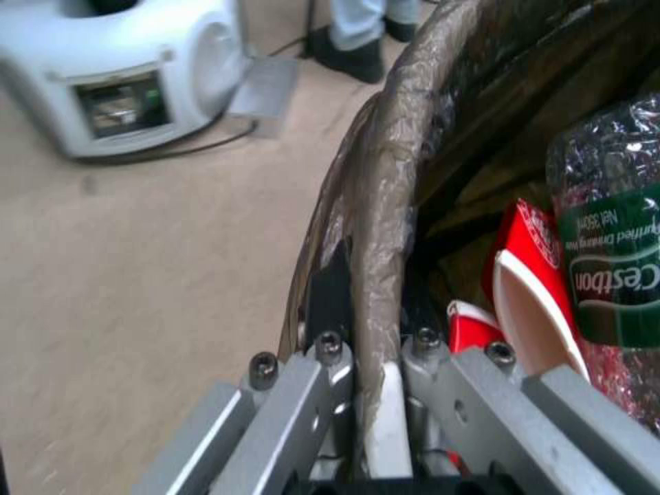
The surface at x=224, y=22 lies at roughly 703 millimetres from the camera.
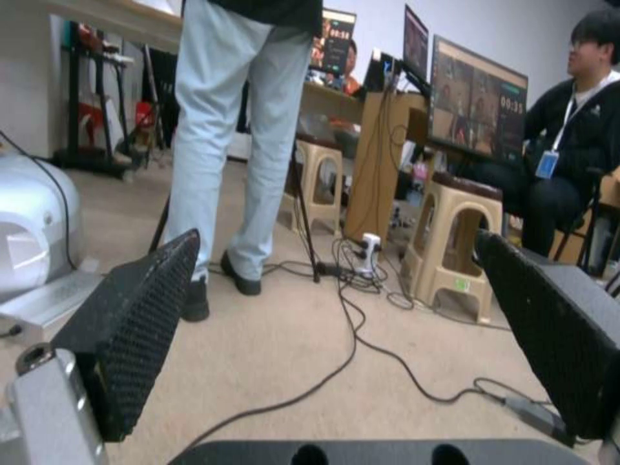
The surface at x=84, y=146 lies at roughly 1651 millimetres from the camera.
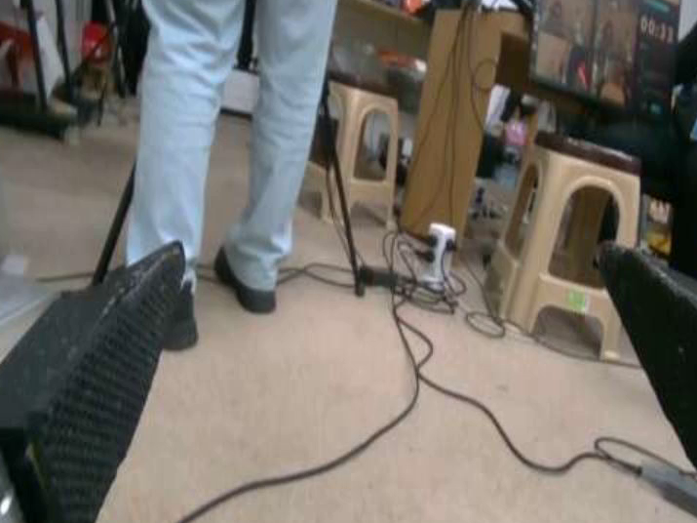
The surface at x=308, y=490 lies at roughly 701 millimetres from the camera.
